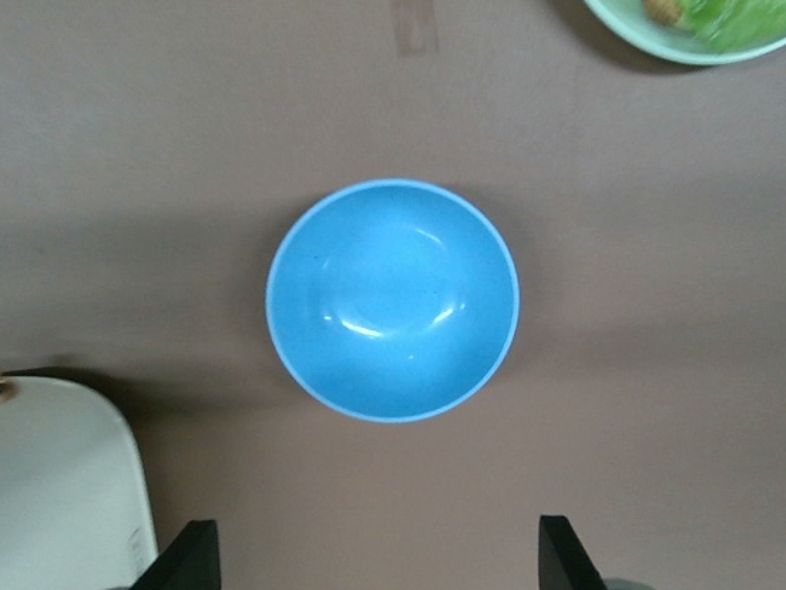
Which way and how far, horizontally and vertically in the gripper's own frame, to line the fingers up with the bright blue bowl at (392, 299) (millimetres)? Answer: left: 4 millimetres, then up: 60 millimetres
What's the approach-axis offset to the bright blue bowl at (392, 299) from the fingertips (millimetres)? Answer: 175 millimetres
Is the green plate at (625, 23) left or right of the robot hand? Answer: right
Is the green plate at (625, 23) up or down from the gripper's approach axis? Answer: up
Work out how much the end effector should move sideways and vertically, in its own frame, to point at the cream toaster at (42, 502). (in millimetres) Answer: left: 173 millimetres, then down: 35 millimetres
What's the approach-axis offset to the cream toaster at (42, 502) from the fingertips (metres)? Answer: 0.100 metres
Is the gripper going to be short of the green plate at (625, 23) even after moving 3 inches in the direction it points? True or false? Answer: true
